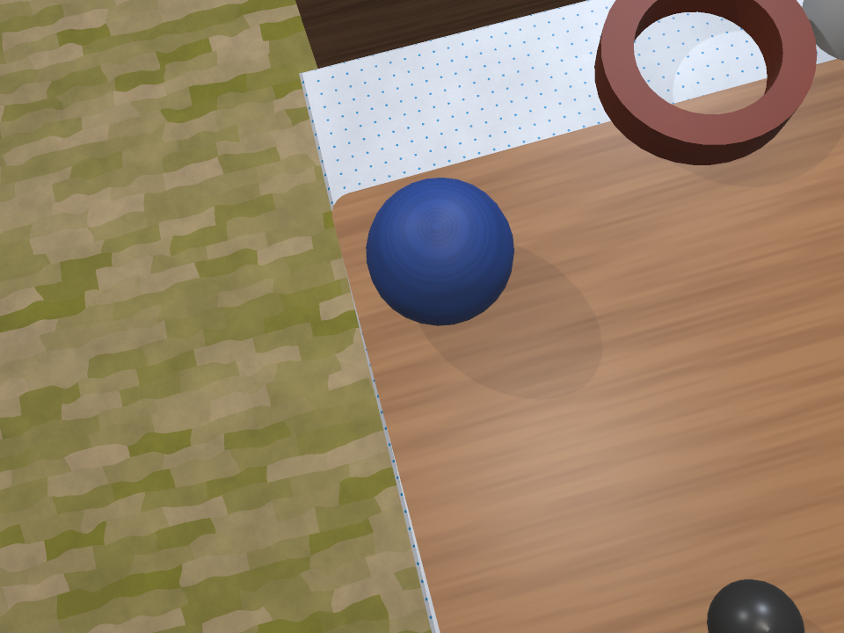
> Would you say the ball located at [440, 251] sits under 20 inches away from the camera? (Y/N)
Y.
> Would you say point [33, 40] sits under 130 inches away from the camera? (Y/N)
Y.
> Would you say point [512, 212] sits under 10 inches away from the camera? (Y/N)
N.
